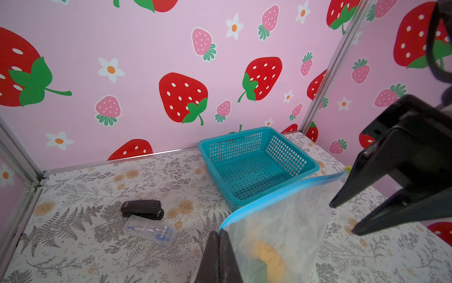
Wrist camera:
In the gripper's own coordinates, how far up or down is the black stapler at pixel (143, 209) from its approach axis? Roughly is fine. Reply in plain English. You'd move 9 in down.
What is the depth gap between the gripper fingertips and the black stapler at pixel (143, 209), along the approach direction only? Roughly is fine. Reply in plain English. Something like 10 in.
